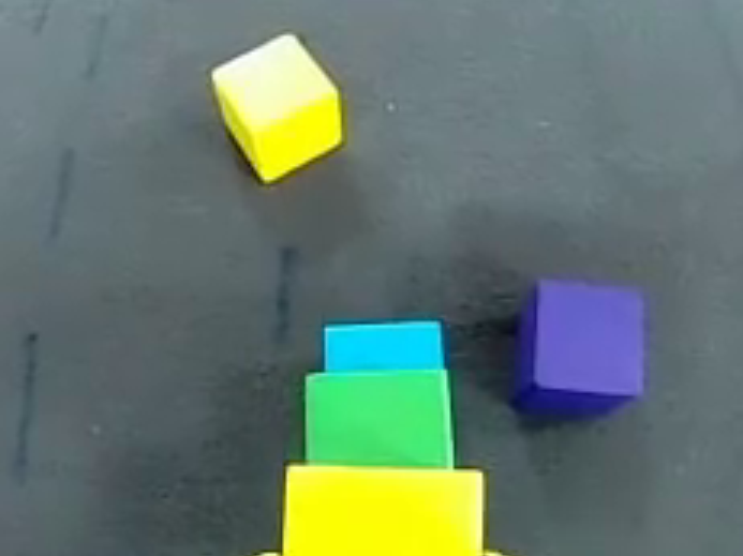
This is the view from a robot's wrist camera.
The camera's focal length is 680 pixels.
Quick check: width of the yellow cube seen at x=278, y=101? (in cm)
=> 3.3cm.
